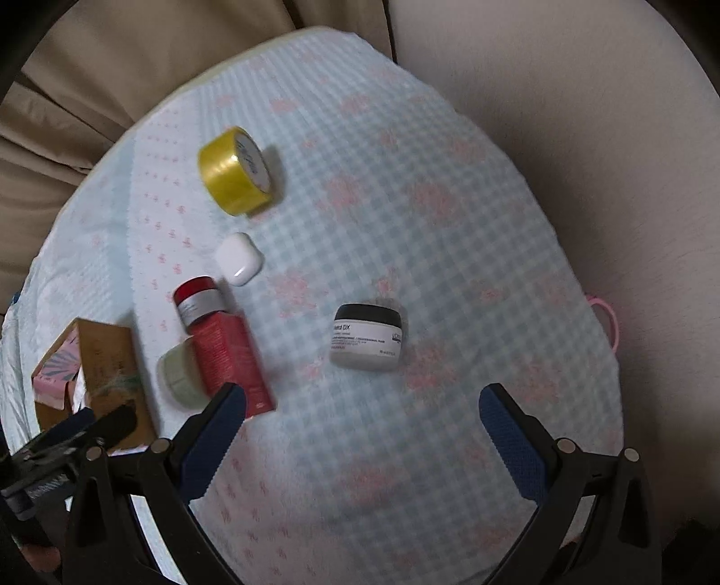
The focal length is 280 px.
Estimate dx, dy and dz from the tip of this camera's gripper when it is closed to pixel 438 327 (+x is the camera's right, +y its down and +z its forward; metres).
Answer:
(0.067, -0.016, 0.106)

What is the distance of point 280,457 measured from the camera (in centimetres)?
23.4

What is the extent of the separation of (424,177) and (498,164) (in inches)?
3.66

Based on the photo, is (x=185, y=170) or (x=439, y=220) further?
(x=185, y=170)

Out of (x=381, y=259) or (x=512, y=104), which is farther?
(x=512, y=104)

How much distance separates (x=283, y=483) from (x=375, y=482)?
3.73 inches

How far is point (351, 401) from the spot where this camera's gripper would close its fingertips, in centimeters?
11.7

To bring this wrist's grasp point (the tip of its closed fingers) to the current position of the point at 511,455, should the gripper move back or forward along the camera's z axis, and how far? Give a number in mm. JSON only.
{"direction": "back", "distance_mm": 55}

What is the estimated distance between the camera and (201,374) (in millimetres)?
222

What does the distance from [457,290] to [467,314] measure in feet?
0.08

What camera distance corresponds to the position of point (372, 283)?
0.25m

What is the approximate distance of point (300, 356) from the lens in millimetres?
250

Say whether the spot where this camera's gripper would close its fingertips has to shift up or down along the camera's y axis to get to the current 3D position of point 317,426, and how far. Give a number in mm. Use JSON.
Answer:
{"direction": "down", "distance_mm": 76}

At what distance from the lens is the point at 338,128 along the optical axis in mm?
291

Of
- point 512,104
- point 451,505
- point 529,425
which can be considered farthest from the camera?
point 512,104

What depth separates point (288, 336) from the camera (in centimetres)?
25.5

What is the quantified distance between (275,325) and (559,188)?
43.8cm

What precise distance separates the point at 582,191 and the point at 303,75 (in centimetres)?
45.9

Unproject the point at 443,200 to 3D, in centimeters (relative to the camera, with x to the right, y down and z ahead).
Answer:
(8.3, -10.4, 25.5)

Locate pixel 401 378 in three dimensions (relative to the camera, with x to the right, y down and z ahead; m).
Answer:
(0.035, 0.065, 0.232)

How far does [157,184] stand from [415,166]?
397mm

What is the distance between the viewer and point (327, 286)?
25.7 centimetres

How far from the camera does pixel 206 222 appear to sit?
0.29 m

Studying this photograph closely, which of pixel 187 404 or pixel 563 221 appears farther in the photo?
pixel 563 221

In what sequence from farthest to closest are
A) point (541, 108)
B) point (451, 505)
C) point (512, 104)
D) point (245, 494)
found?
point (512, 104) > point (541, 108) > point (245, 494) > point (451, 505)

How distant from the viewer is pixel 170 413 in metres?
0.26

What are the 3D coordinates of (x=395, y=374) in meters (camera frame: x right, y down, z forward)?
(0.030, 0.061, 0.234)
